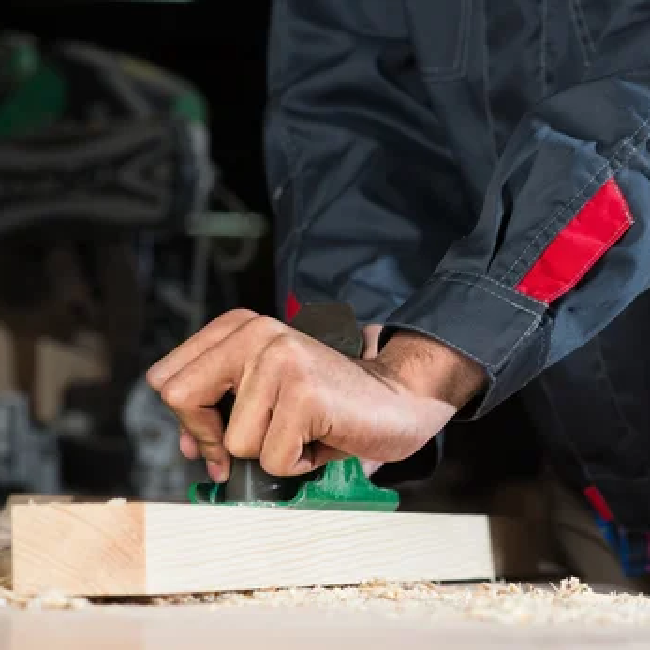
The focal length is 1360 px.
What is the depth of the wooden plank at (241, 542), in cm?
78.9
